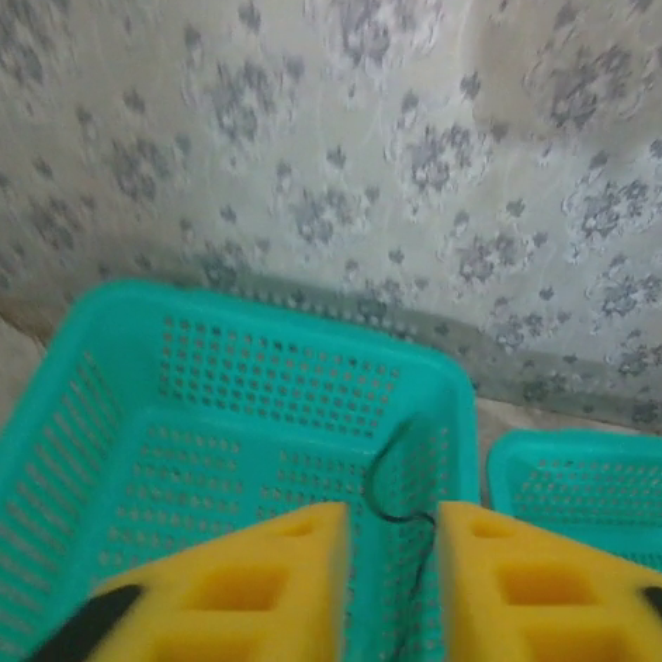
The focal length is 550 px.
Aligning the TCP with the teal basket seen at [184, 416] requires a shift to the left.
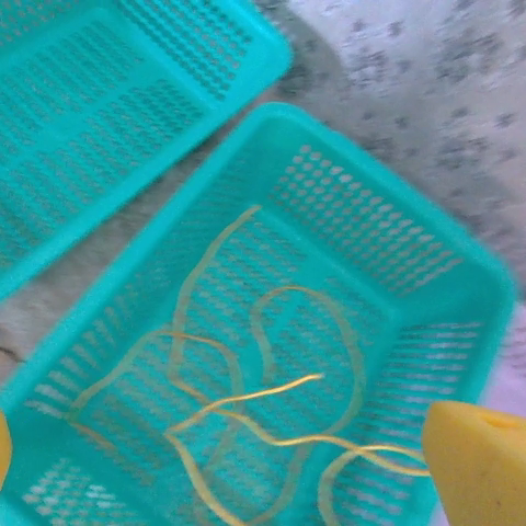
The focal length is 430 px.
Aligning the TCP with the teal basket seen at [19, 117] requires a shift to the left.
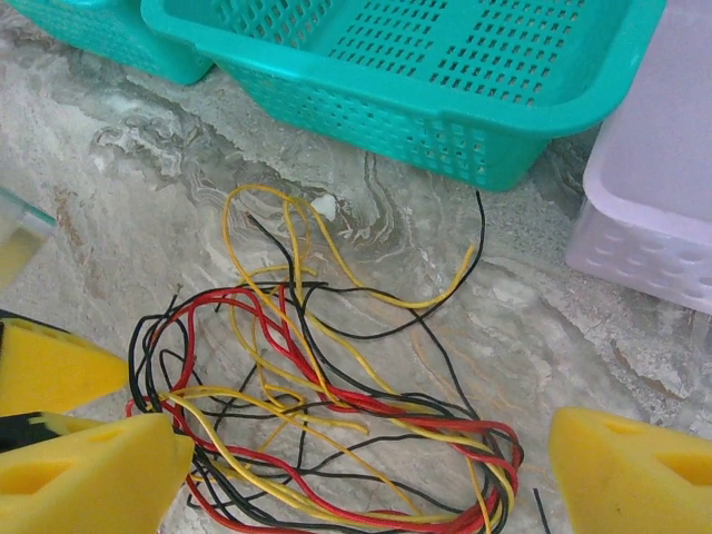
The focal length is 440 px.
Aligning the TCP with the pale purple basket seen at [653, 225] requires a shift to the right.
